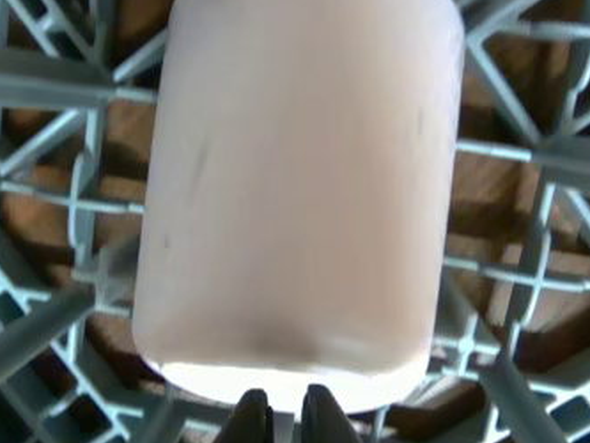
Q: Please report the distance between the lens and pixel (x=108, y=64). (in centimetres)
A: Roughly 19 centimetres.
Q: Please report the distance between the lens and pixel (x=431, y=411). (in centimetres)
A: Roughly 22 centimetres.
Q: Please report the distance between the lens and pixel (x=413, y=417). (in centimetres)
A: Roughly 22 centimetres.
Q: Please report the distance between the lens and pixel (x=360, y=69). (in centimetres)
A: Roughly 10 centimetres.
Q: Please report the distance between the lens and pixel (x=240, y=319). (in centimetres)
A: Roughly 10 centimetres.
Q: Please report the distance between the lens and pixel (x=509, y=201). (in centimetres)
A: Roughly 20 centimetres.
